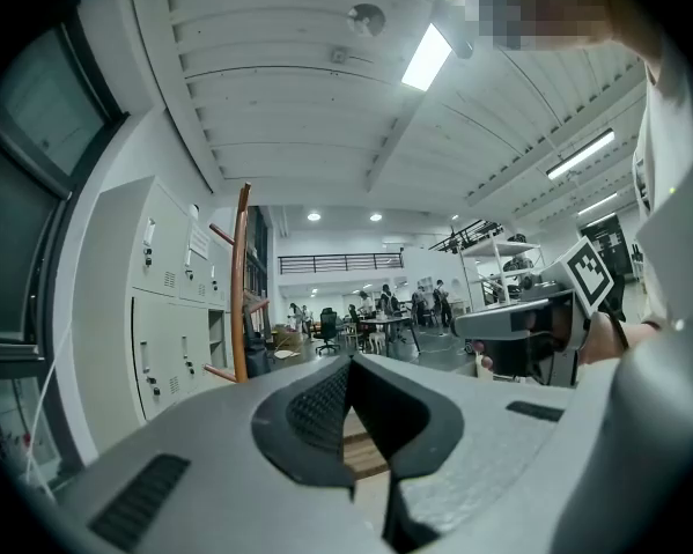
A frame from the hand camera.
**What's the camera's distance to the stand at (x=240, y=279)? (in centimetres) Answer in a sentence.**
Measured from the camera, the stand at (x=240, y=279) is 45.4 cm away.

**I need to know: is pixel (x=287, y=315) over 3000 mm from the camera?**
yes

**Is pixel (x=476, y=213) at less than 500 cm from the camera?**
yes

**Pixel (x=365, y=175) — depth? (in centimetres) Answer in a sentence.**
The depth of pixel (x=365, y=175) is 203.6 cm.

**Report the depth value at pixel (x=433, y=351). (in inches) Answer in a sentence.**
Seen from the camera, pixel (x=433, y=351) lies at a depth of 121.2 in.

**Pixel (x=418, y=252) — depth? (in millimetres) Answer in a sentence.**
Pixel (x=418, y=252) appears at a camera distance of 5110 mm.

